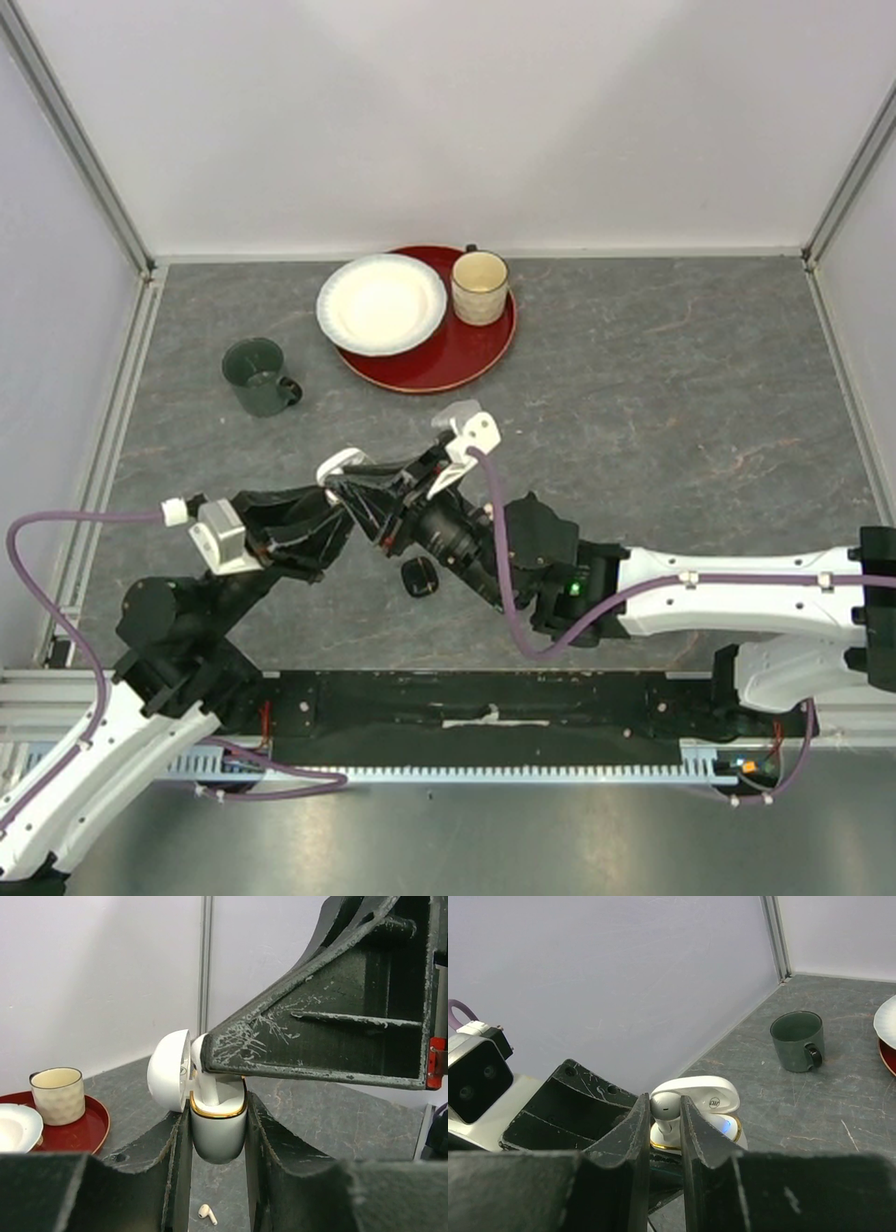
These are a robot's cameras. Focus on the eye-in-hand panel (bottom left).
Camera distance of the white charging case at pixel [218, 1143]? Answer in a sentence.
The white charging case at pixel [218, 1143] is at a depth of 11.9 centimeters.
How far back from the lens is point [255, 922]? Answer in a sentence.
Point [255, 922] lies at roughly 87.4 centimeters from the camera.
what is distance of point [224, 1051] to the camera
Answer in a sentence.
In this image, the depth of point [224, 1051] is roughly 10.3 centimeters.
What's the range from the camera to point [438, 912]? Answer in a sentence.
Point [438, 912] has a depth from the camera of 11.1 centimeters.
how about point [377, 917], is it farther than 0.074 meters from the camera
yes
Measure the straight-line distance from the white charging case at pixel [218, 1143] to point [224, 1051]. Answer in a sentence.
The distance separating the white charging case at pixel [218, 1143] and point [224, 1051] is roughly 3.9 centimeters.
